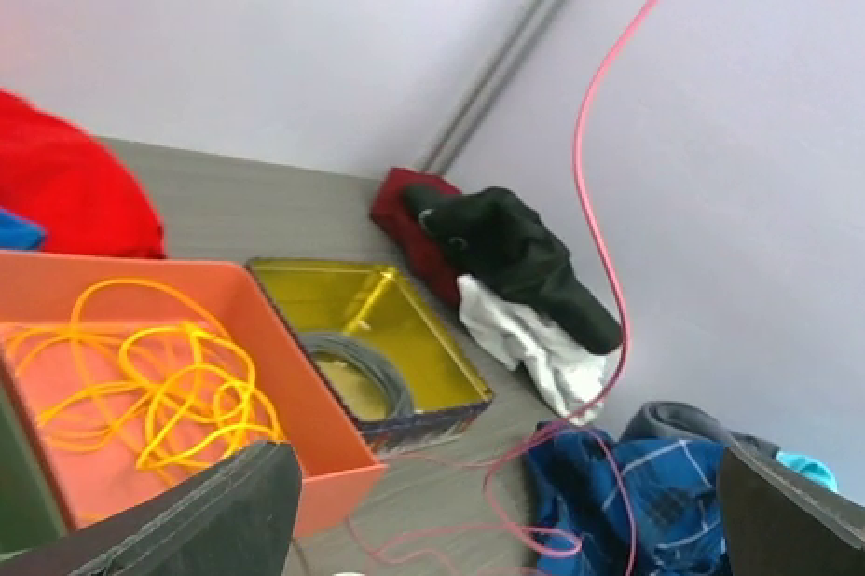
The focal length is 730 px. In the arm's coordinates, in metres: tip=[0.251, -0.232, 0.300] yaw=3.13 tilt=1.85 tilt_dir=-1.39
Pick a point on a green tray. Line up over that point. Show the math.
Green tray: pixel (19, 513)
Going straight down, the gripper lands: below the picture
Error right in the picture: about -0.112 m
Error up in the picture: about 0.145 m
Picture right, in the arm's axes = (cos(yaw), sin(yaw)) = (cos(3.13), sin(3.13)) = (-1.000, 0.012)
Picture up, in the arm's axes = (-sin(yaw), cos(yaw)) = (-0.012, -1.000)
Move = error right * picture right + error up * picture up = -0.112 * (-1.000, 0.012) + 0.145 * (-0.012, -1.000) = (0.110, -0.146) m
Target = tip + move = (0.251, -0.232) + (0.110, -0.146) = (0.361, -0.378) m
Distance to move = sqrt(0.110^2 + (-0.146)^2) = 0.183 m
Lined up to begin with (within 0.02 m)? 0.183 >= 0.02, so no
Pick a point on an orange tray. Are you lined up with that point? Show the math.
Orange tray: pixel (19, 289)
Going straight down, the gripper lands: below the picture
Error right in the picture: about -0.189 m
Error up in the picture: about 0.277 m
Picture right, in the arm's axes = (cos(yaw), sin(yaw)) = (cos(3.13), sin(3.13)) = (-1.000, 0.012)
Picture up, in the arm's axes = (-sin(yaw), cos(yaw)) = (-0.012, -1.000)
Move = error right * picture right + error up * picture up = -0.189 * (-1.000, 0.012) + 0.277 * (-0.012, -1.000) = (0.186, -0.279) m
Target = tip + move = (0.251, -0.232) + (0.186, -0.279) = (0.437, -0.511) m
Distance to move = sqrt(0.186^2 + (-0.279)^2) = 0.335 m
Lined up (within 0.02 m)? 0.335 >= 0.02, so no
